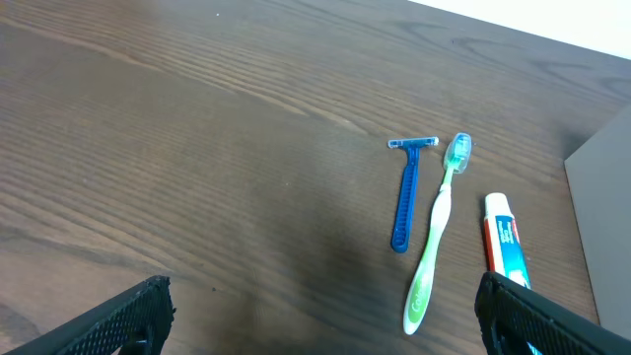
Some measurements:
Query: After a horizontal flip of this photo, the toothbrush at x=458, y=149 would be on which side of the gripper: left or right?
[a] left
[b] right
Result: [a]
Query: Suppose a fan blew on the blue razor at x=412, y=144 from the side that faces away from the centre of the picture. Which way would it get pushed, right or left?
[a] right
[b] left
Result: [b]
Query: Because of the blue razor at x=412, y=144, which side of the frame is the safe lane, right or left?
[a] left
[b] right
Result: [a]
